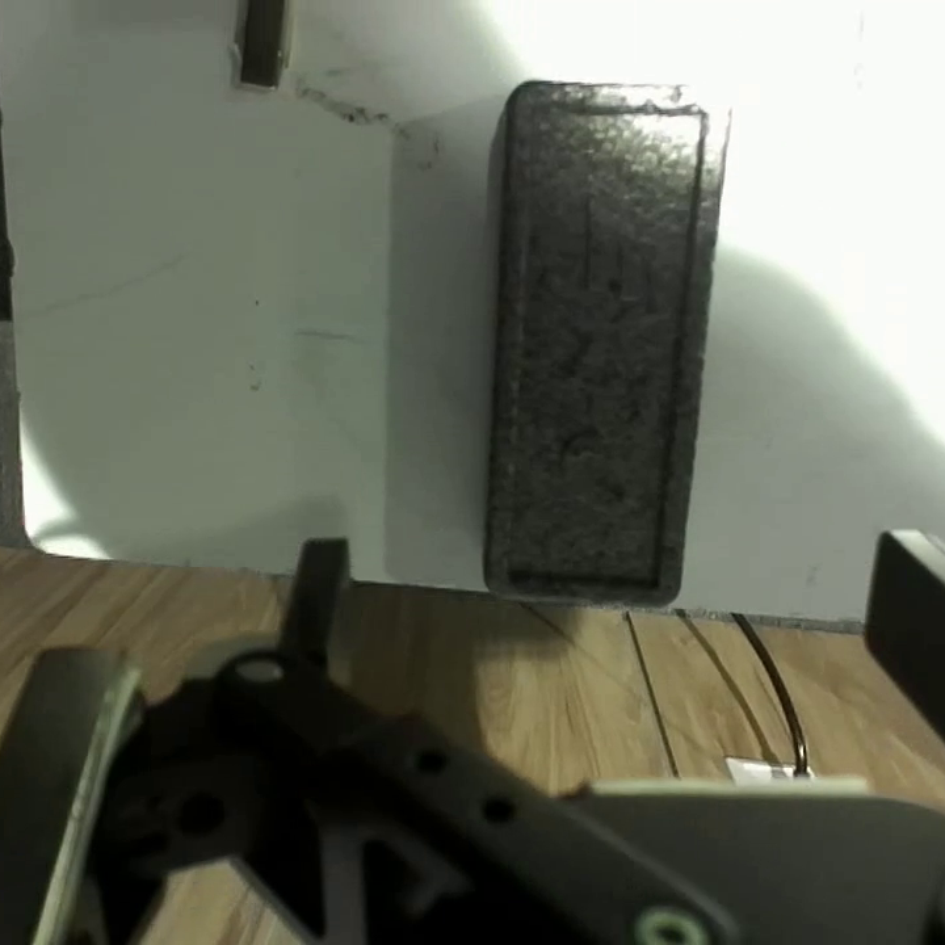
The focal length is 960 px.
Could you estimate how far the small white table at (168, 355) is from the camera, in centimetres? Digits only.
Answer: 26.5
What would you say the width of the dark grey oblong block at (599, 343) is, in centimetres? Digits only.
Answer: 5.0
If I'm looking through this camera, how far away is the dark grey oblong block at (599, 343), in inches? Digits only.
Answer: 9.3
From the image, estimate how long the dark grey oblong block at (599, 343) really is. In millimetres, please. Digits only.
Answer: 126
